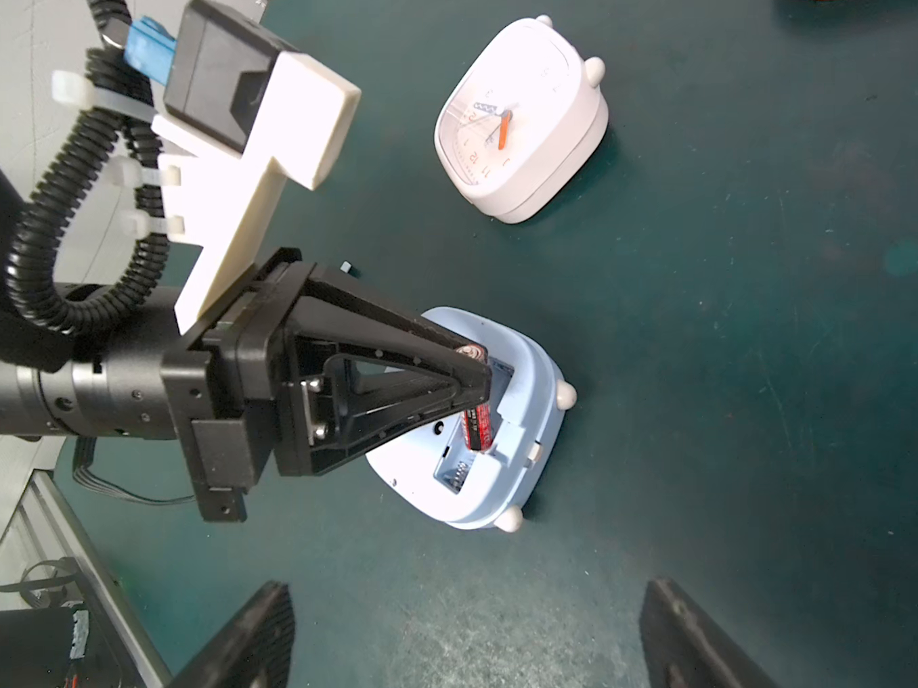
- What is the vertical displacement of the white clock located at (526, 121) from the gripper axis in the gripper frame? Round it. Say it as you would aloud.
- Up: eight centimetres
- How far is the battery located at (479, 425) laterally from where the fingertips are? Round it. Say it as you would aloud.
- Right: one centimetre
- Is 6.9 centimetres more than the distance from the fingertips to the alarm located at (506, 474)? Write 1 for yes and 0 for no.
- 0
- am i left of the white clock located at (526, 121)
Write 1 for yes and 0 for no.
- 1
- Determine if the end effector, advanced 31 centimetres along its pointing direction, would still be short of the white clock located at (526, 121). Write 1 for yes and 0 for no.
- 0
